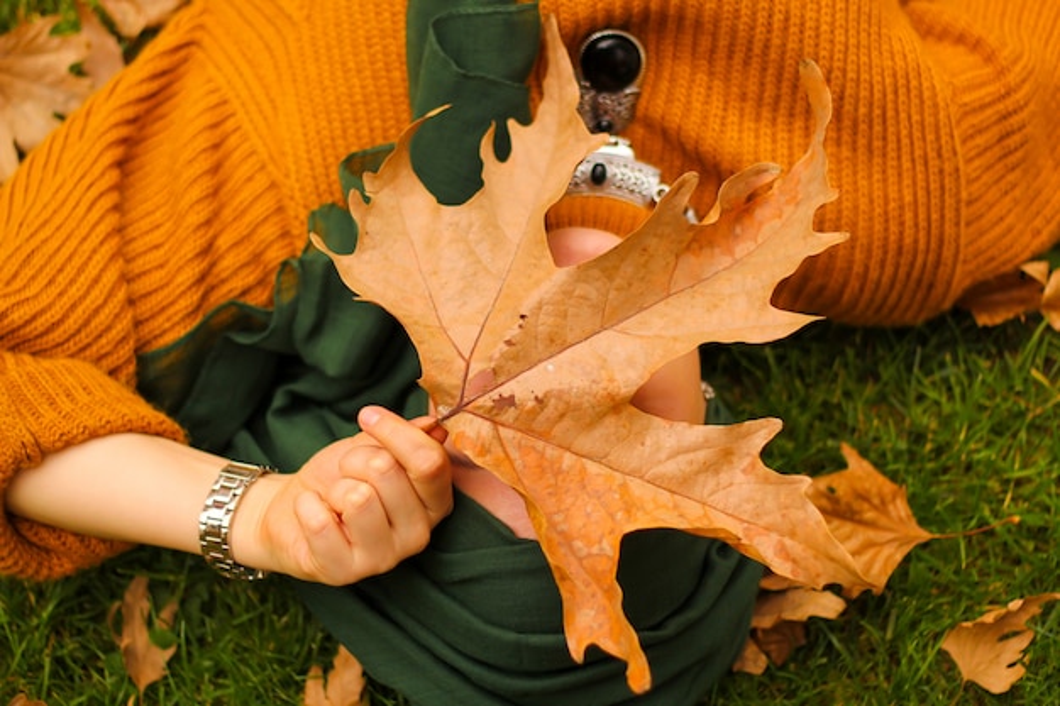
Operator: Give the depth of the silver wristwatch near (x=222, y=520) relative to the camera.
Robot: Approximately 822 millimetres.
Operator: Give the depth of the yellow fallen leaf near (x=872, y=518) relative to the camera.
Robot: Approximately 925 millimetres.
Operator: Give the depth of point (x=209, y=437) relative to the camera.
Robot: Approximately 900 millimetres.
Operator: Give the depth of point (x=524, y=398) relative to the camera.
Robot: Approximately 685 millimetres.
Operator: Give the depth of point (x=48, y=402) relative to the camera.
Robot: Approximately 819 millimetres.
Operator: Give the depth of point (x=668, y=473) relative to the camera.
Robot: Approximately 674 millimetres.
